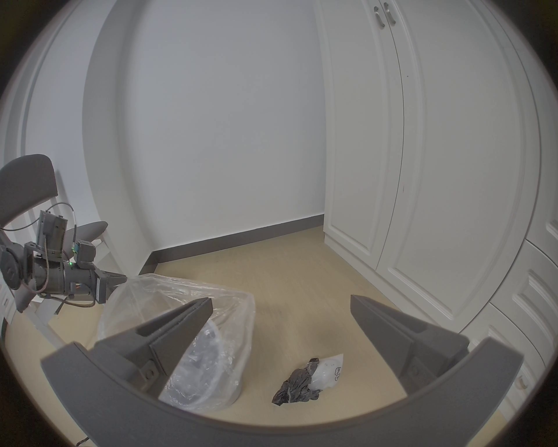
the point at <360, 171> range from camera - 53.3 cm
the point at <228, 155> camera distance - 73.0 cm
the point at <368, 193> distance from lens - 52.1 cm
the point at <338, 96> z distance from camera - 50.4 cm
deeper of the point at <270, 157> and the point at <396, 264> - the point at <270, 157>
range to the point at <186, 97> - 53.0 cm
